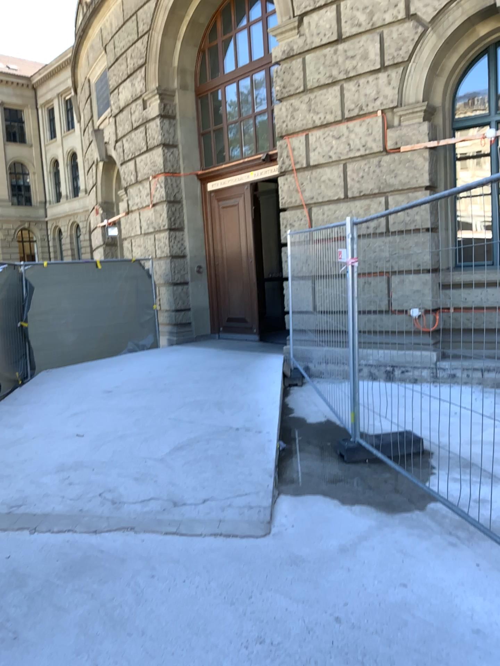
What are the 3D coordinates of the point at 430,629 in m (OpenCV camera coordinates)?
(0.75, 1.26, 2.35)

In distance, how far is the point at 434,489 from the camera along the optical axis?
3.93 meters

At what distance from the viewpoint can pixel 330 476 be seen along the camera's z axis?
4223 mm

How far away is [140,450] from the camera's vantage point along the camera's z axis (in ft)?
15.7

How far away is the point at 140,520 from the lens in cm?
355

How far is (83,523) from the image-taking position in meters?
3.54

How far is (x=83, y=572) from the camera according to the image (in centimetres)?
294

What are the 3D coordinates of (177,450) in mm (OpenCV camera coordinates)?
(-628, 1012, 4742)

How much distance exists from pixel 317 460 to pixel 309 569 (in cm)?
167

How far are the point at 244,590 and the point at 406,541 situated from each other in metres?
1.02

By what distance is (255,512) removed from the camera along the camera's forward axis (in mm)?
3570

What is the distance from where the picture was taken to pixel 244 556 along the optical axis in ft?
10.0

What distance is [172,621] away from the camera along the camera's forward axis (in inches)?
97.3

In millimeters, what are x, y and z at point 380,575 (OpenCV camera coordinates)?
(649, 1226, 2803)

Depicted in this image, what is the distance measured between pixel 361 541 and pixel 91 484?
6.71 ft
